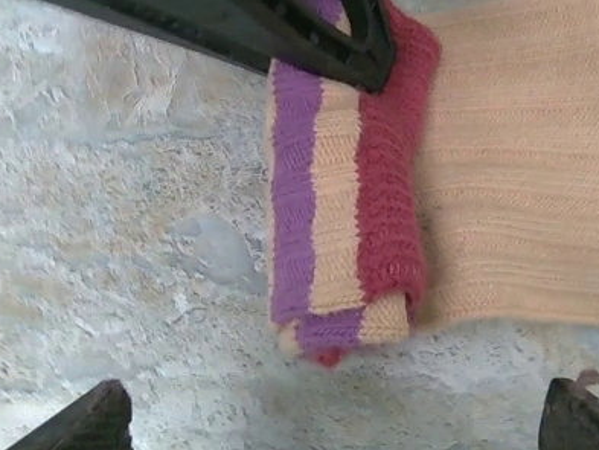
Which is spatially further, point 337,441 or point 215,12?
point 337,441

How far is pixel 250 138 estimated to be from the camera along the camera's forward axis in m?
0.163

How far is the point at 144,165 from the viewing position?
16.4cm

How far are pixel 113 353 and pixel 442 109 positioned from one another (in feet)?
0.339

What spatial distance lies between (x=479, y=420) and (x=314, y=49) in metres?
0.089

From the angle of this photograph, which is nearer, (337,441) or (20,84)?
(337,441)

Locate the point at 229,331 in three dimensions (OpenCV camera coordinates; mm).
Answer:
(-17, 26, 147)

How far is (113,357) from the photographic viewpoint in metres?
0.148

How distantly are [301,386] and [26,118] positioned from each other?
0.109m

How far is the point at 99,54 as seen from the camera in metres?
0.177

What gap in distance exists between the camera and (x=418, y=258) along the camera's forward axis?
0.405ft

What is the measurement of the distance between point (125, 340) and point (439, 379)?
0.249 feet

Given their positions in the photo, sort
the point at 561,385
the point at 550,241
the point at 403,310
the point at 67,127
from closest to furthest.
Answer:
the point at 561,385
the point at 403,310
the point at 550,241
the point at 67,127

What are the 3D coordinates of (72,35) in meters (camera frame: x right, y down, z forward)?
(-0.069, -0.057, 0.180)

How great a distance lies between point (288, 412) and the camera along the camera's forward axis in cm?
13.9

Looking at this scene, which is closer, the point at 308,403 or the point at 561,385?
the point at 561,385

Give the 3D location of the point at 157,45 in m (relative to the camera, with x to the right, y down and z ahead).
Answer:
(-0.042, -0.053, 0.176)

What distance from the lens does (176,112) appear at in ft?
0.551

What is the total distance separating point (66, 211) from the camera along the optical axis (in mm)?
161

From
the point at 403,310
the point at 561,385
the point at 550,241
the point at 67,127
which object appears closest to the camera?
the point at 561,385

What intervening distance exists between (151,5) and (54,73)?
8.9 cm

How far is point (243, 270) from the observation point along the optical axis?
0.151 m

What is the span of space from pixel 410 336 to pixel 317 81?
6.3 centimetres
